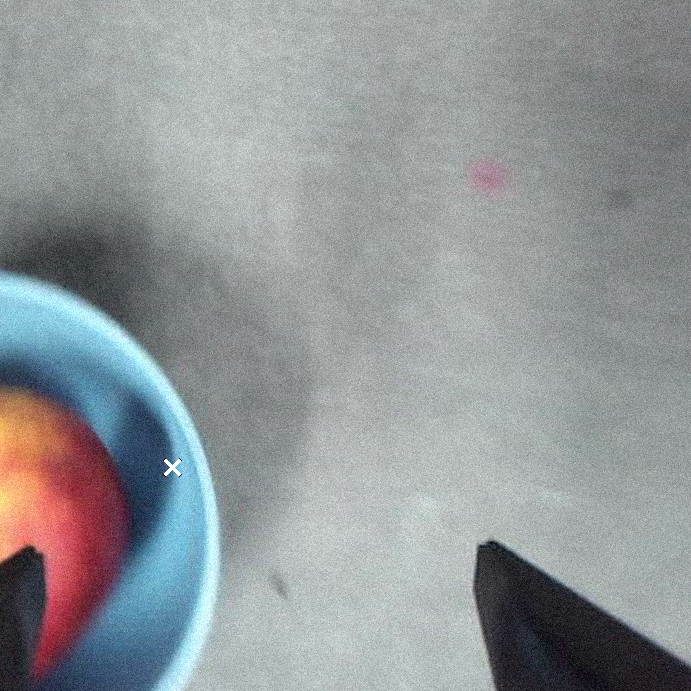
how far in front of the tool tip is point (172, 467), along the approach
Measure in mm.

98

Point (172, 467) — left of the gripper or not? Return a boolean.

true

